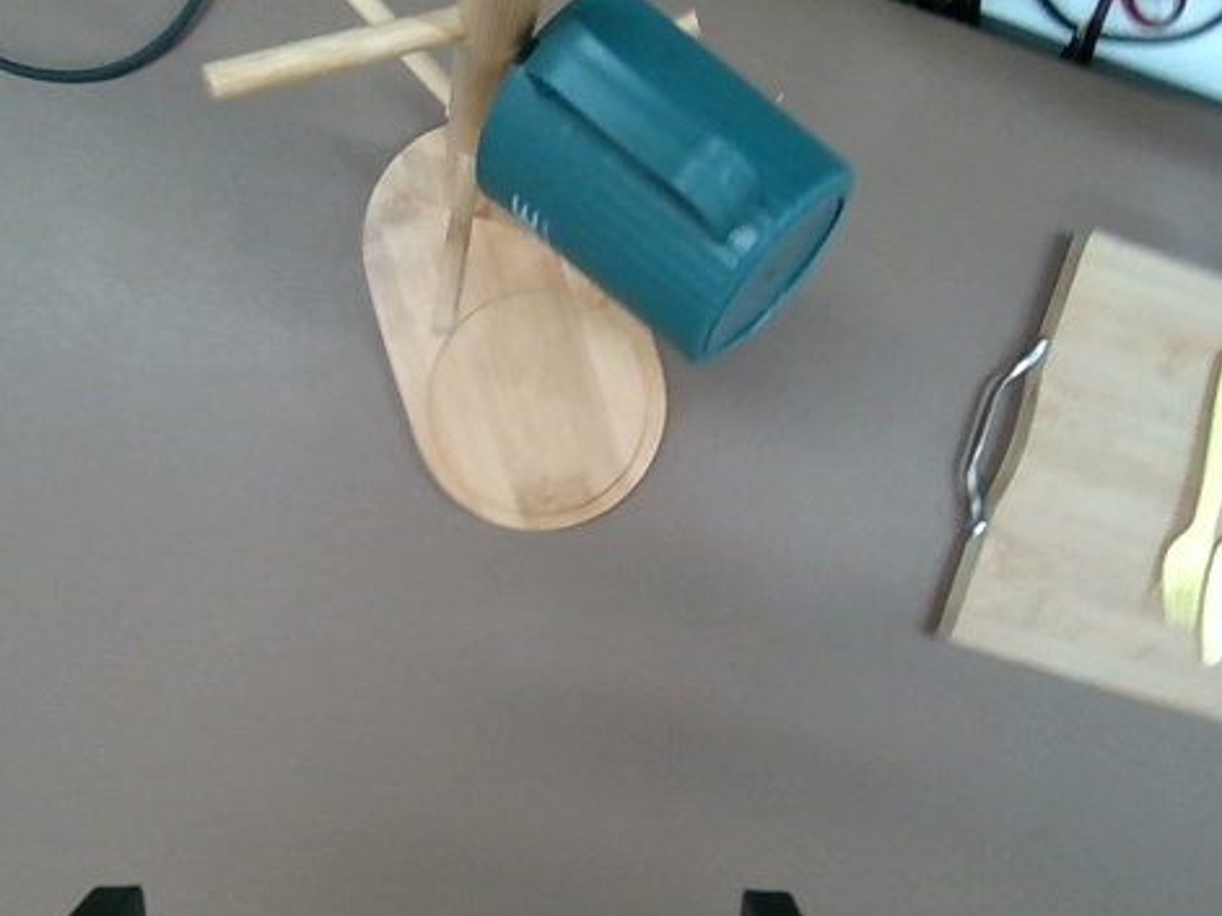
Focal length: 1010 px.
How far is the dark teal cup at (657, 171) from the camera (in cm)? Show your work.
Real size ≈ 7.1 cm
Endpoints: (579, 267), (735, 76)
Size in the image = sqrt((735 - 579)^2 + (267 - 76)^2) = 247 px
Depth = focal length * real size / size in the image = 1010 * 7.1 / 247 = 29.0 cm
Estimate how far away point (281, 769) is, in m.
0.562
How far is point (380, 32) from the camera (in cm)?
28.6
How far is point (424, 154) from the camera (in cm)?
51.9
